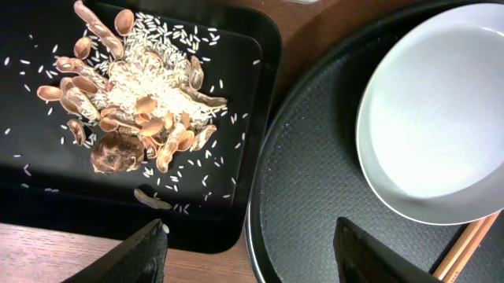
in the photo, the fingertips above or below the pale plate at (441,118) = below
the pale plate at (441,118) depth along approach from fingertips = 5.8 in
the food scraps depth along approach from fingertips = 5.0 in
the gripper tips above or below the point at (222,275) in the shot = above
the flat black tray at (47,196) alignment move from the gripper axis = left 7.1 in, down 2.7 in
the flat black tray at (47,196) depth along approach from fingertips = 4.3 in
